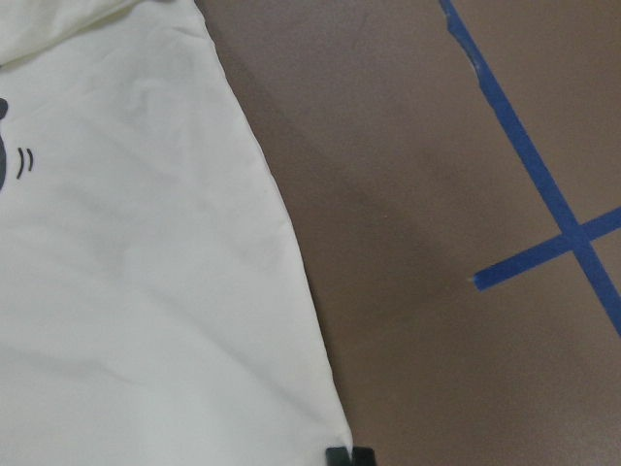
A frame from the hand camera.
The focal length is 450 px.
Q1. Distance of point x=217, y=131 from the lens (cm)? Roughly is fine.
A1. 27

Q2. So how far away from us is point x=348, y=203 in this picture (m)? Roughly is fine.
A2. 0.27

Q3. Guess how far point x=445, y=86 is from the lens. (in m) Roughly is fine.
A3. 0.26

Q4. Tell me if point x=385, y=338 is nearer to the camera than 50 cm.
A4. yes

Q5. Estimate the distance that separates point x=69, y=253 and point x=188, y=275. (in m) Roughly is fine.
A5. 0.08

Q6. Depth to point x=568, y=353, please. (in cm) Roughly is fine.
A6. 24

